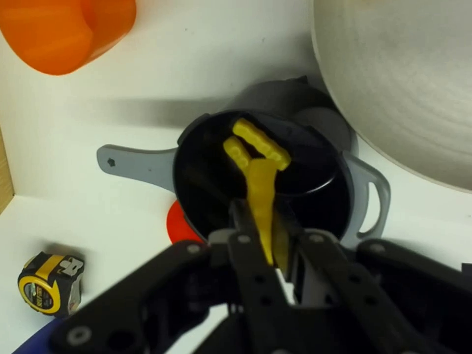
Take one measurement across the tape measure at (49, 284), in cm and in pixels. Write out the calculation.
Actual span ~ 7.5 cm
Opposite edges: (46, 314), (53, 254)
Span in the image = sqrt((53 - 46)**2 + (314 - 254)**2) = 60 px
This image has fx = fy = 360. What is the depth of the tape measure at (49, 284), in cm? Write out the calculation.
Distance from the camera = focal length * actual span / span in the image = 360 * 7.5 / 60 = 45.0 cm
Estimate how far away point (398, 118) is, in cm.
24.3
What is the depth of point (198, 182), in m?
0.272
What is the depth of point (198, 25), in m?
0.273
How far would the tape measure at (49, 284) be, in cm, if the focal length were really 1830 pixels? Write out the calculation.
Distance from the camera = focal length * actual span / span in the image = 1830 * 7.5 / 60 = 228.8 cm
